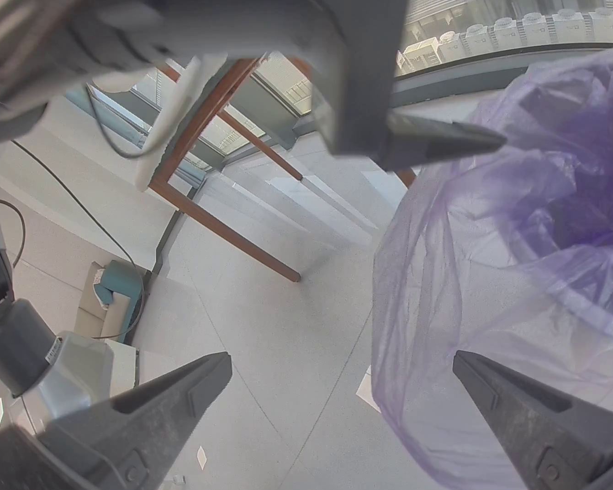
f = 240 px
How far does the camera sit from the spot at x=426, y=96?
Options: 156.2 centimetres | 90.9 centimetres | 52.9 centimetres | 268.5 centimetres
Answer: 52.9 centimetres
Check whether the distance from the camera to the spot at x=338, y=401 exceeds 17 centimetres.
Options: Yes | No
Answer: Yes
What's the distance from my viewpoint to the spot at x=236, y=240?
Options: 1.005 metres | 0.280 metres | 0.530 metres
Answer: 0.530 metres
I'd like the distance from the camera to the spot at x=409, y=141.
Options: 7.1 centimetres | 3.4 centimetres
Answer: 7.1 centimetres
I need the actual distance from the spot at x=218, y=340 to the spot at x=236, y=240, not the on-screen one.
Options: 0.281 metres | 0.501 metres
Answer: 0.501 metres
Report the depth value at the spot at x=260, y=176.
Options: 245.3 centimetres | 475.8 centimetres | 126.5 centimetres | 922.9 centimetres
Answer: 126.5 centimetres
